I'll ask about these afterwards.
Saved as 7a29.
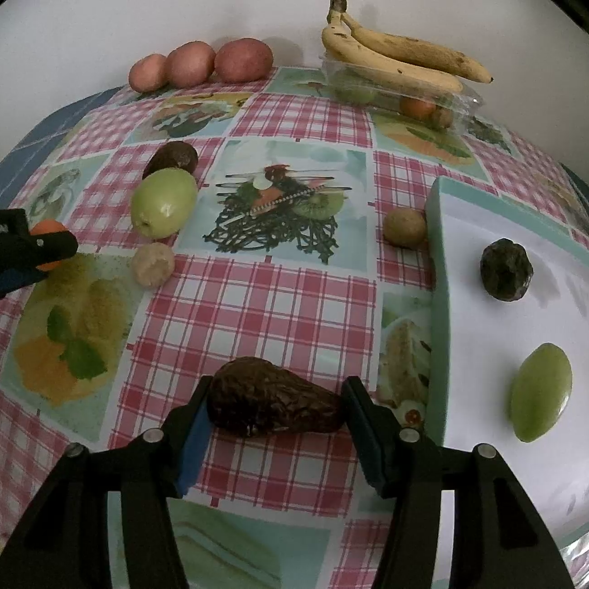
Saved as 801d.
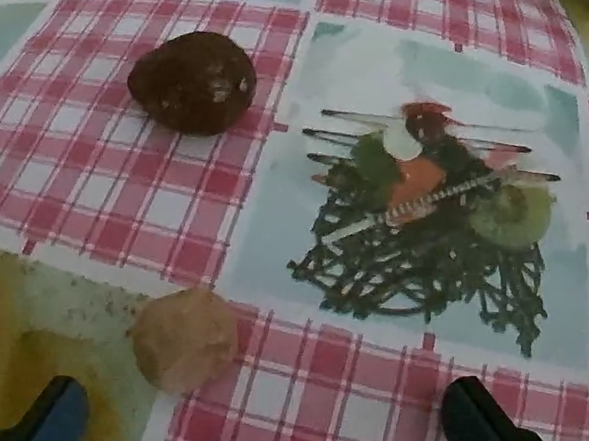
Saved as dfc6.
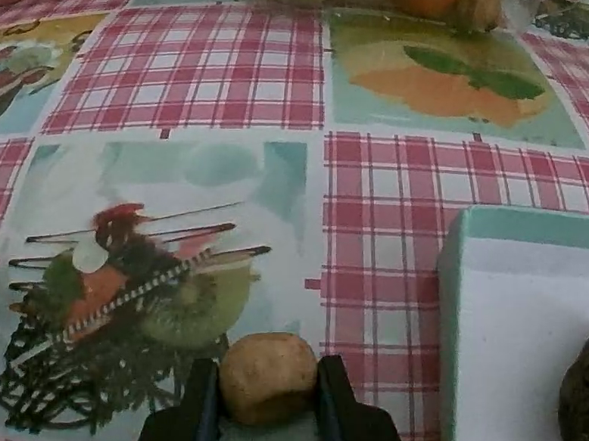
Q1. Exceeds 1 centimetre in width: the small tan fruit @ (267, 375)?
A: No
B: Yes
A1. B

